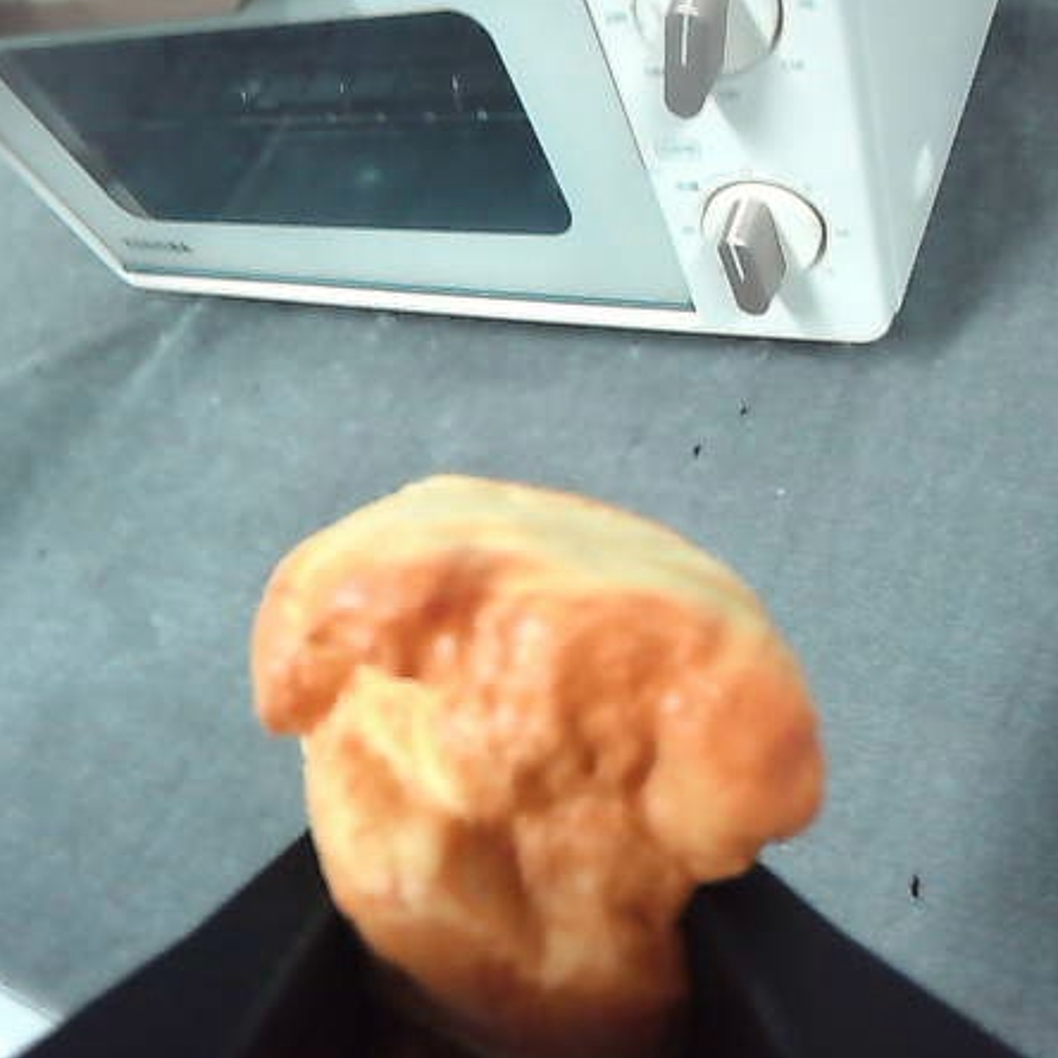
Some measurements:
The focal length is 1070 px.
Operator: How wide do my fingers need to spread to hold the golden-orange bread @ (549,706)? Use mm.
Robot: 42 millimeters wide.
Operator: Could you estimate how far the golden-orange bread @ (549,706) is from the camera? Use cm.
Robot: Close to 7.9 centimeters.
